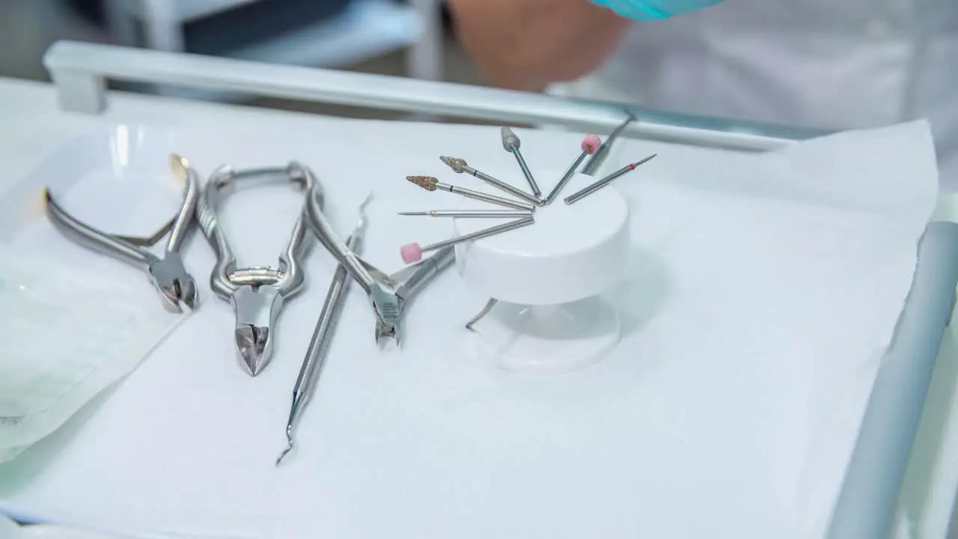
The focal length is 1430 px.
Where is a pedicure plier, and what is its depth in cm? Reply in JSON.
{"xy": [254, 280], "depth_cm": 53.9}
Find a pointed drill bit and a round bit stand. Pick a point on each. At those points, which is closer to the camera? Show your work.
Pointed drill bit: pixel (515, 150), depth ≈ 52.6 cm
Round bit stand: pixel (549, 281), depth ≈ 47.4 cm
Depths: 47.4 < 52.6
Answer: round bit stand
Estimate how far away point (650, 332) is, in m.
0.521
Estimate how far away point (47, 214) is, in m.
0.587
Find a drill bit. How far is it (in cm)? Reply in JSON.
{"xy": [468, 193], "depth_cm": 50.5}
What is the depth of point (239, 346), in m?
0.510
